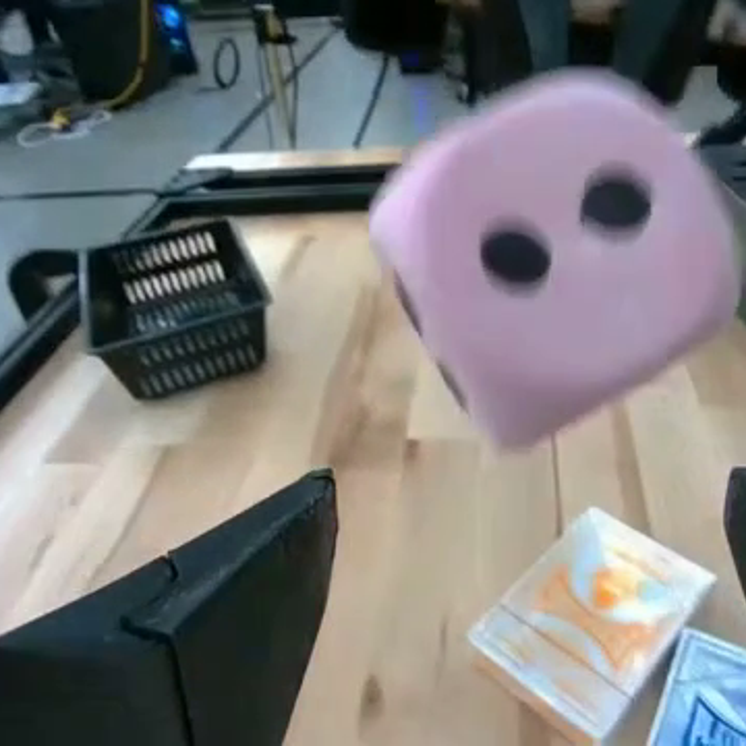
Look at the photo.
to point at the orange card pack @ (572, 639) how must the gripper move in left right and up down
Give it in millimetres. 29 mm right, 135 mm down
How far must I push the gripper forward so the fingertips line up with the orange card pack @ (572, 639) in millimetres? 122 mm
